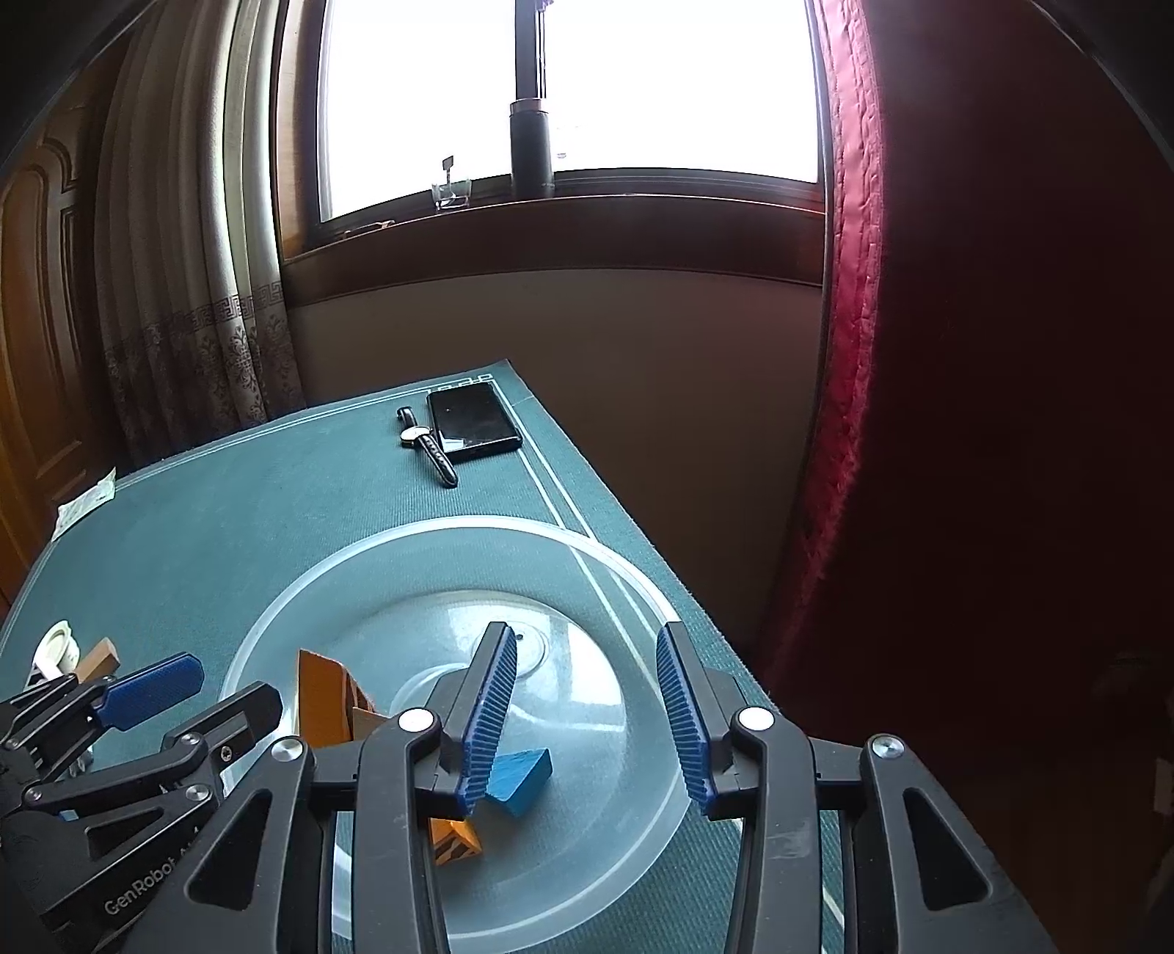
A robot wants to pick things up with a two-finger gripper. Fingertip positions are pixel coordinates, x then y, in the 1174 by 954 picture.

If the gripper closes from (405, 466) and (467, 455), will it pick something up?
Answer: Yes

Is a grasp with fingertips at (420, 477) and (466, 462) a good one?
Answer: Yes

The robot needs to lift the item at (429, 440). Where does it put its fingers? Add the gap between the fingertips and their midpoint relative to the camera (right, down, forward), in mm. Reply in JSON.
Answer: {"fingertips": [[419, 470], [456, 456]], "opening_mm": 34, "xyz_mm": [-129, -46, 369]}

